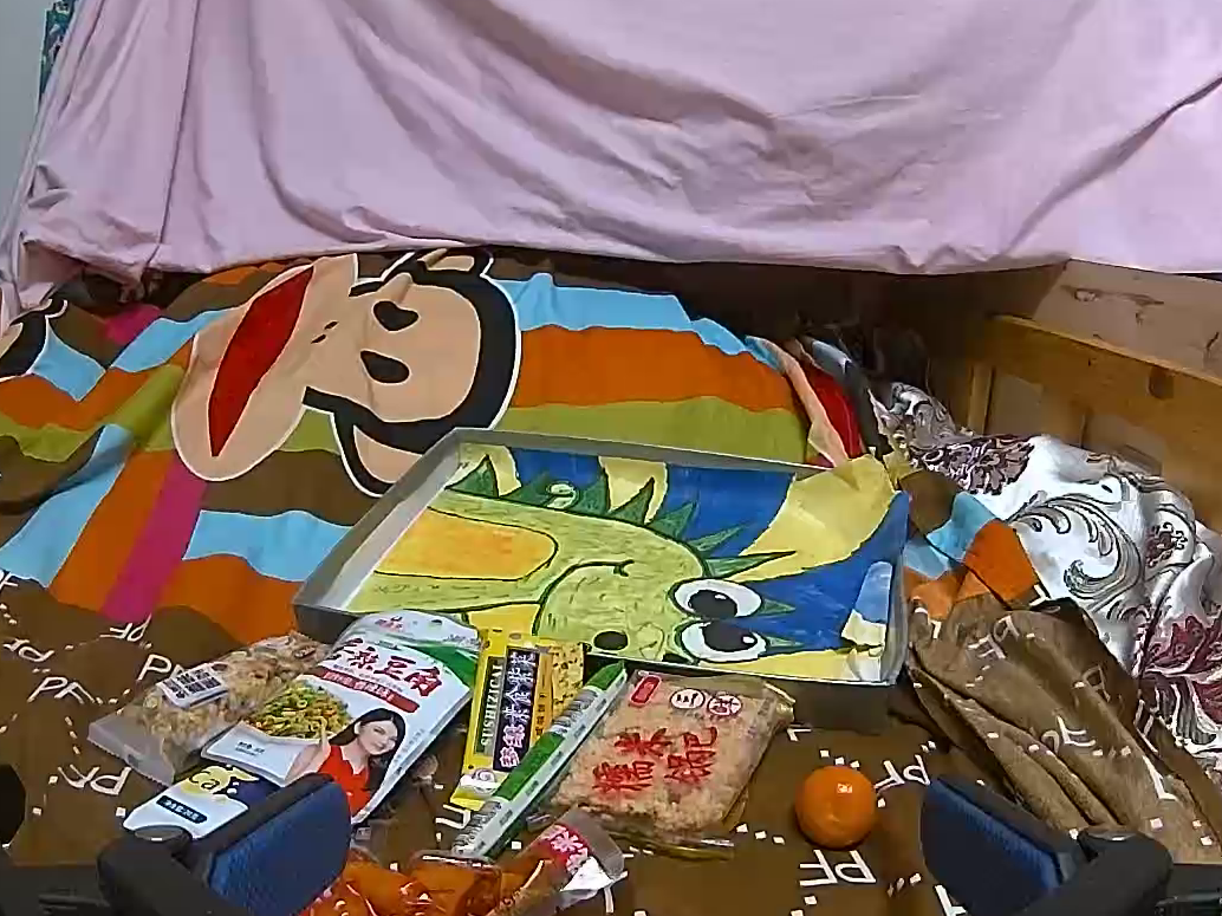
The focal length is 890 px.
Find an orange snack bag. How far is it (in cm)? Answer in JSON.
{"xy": [437, 907], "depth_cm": 28.4}
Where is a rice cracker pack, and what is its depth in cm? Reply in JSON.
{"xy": [674, 753], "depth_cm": 37.6}
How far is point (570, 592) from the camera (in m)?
0.57
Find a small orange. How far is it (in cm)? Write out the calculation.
Location: (836, 803)
Endpoints: (836, 762), (836, 850)
Size in the image = 850 - 762 = 88 px
Actual size ≈ 3.7 cm
Depth = focal length · actual size / size in the image = 890 · 3.7 / 88 = 37.4 cm
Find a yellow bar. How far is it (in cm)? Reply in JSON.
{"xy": [514, 706], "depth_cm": 41.5}
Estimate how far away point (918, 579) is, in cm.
54.9
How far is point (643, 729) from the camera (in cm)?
39.5
